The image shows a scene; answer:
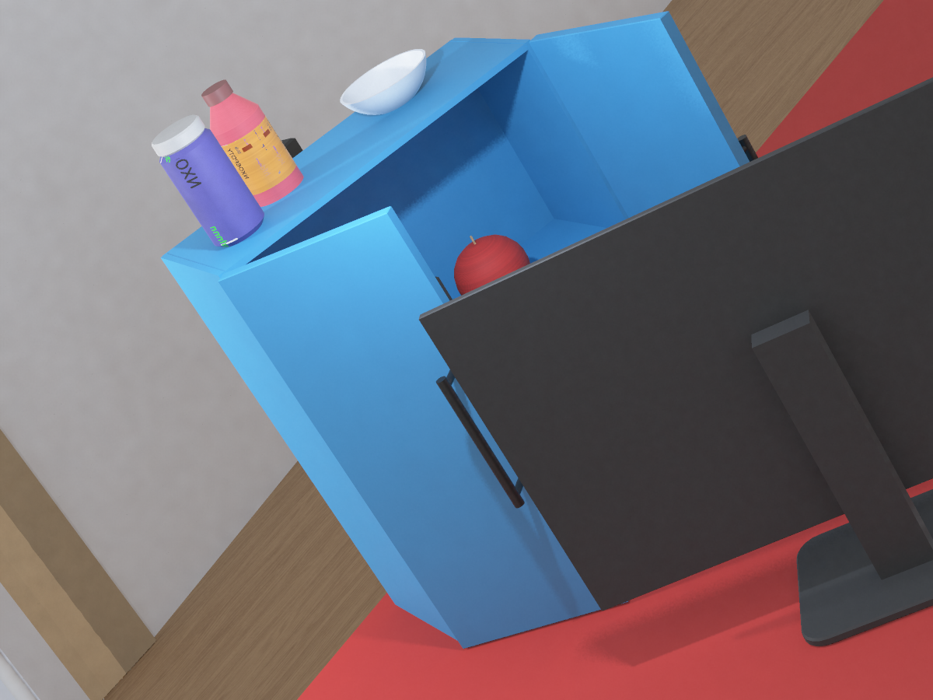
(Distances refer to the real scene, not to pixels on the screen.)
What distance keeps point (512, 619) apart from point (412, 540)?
0.444 ft

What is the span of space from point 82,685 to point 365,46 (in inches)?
77.41

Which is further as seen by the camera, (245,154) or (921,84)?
(245,154)

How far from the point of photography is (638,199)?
226.6 cm

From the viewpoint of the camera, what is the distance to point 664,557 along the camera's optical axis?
2.012m

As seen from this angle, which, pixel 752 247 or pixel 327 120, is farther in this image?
pixel 327 120

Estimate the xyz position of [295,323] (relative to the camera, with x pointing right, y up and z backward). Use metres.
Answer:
(-0.166, 0.026, -2.092)

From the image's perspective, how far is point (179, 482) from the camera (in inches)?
201.97

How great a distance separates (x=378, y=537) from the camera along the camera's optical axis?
2280mm

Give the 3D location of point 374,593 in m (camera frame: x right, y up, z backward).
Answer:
(-0.198, -0.524, -4.616)

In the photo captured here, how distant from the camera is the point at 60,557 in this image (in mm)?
4816

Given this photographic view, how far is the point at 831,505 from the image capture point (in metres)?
1.968

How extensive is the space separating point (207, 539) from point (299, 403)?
10.119ft

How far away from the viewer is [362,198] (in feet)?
7.701

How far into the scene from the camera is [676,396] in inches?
75.92

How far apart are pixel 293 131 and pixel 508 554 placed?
352.7 centimetres

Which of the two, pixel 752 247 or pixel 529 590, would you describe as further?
pixel 529 590
